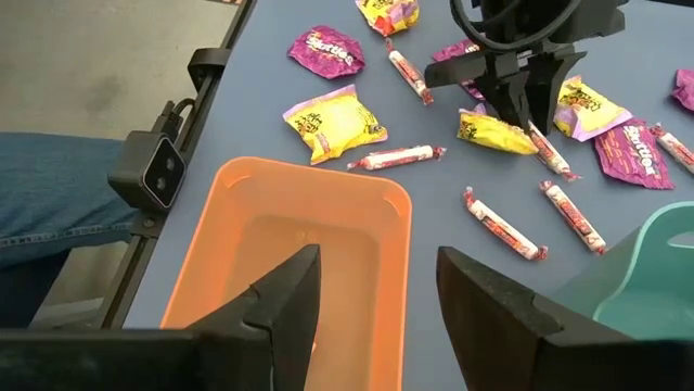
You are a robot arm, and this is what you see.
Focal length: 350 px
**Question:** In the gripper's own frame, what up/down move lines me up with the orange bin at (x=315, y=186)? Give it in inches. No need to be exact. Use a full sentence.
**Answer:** The up/down offset of the orange bin at (x=315, y=186) from the tool axis, in the gripper frame, is 1 in down.

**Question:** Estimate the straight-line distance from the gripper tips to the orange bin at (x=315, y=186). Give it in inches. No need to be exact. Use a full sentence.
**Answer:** The straight-line distance between the gripper tips and the orange bin at (x=315, y=186) is 6 in.

